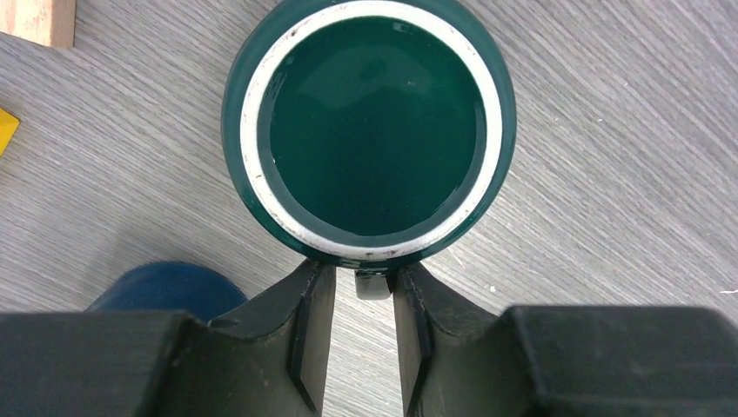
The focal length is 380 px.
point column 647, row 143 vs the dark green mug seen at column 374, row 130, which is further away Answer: Farther: point column 647, row 143
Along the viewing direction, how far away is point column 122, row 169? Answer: I'd estimate 182 millimetres.
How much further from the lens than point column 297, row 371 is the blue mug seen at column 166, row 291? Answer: Just about 111 millimetres.
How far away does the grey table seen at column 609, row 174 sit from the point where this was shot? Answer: Depth: 197 millimetres.
